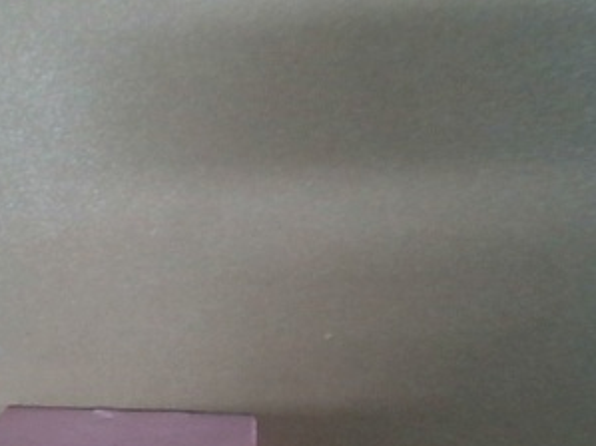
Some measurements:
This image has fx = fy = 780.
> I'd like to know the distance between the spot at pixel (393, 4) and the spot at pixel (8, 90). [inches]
3.3in.
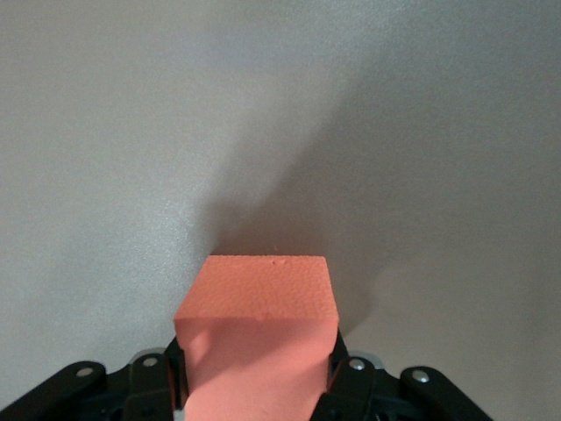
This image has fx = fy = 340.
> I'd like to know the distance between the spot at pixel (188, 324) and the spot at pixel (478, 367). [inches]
6.6in.
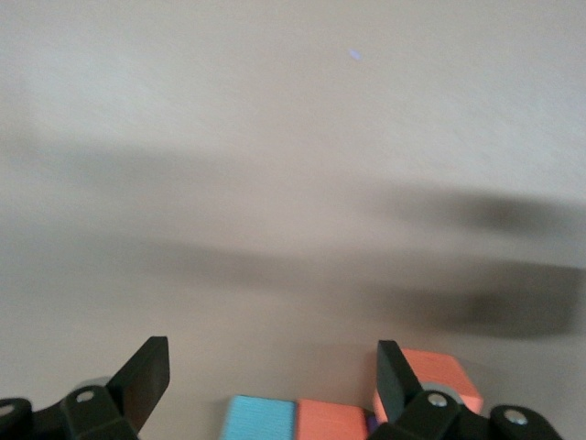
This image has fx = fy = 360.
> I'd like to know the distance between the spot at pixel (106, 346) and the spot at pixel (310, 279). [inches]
8.2in.
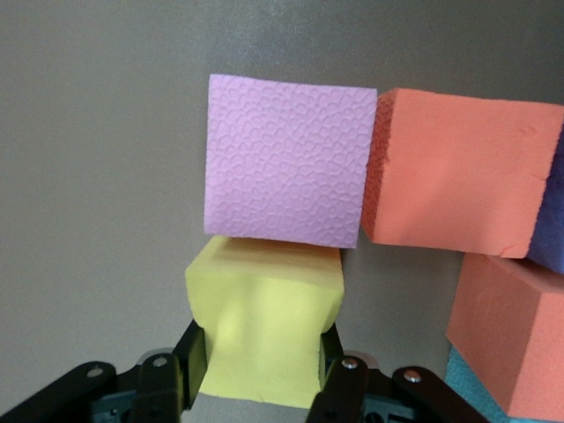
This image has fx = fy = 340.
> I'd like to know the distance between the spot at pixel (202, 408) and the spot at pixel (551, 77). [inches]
11.1in.
